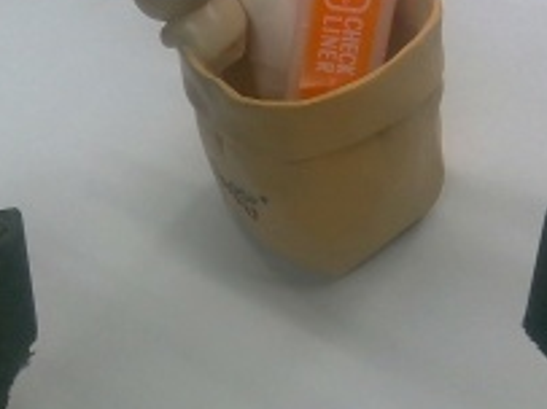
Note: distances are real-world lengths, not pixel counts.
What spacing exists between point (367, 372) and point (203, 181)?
0.345ft

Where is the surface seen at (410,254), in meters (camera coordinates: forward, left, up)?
(0.197, -0.045, -0.017)

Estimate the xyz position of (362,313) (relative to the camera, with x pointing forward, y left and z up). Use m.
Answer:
(0.187, -0.028, -0.035)

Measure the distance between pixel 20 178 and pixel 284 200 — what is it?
6.10 inches

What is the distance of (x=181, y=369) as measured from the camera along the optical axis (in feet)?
0.610

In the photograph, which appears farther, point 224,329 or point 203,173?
point 203,173

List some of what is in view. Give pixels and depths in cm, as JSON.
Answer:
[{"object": "cup", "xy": [335, 170], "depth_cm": 15.7}]

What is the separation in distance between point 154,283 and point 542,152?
0.480 ft

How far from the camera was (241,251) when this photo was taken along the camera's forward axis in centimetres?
21.2

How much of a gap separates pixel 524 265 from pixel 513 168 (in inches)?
1.60

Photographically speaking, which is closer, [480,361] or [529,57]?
[480,361]

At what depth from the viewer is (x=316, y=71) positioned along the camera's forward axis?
6.45 inches

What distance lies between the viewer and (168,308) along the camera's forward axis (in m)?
0.203

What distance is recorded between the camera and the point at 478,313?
7.06 inches

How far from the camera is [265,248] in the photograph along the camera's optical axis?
0.694 ft

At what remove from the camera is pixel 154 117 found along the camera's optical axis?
0.896ft

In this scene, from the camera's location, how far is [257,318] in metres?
0.193

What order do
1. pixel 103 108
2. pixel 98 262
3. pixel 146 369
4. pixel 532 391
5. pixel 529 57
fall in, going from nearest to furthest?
pixel 532 391 < pixel 146 369 < pixel 98 262 < pixel 529 57 < pixel 103 108
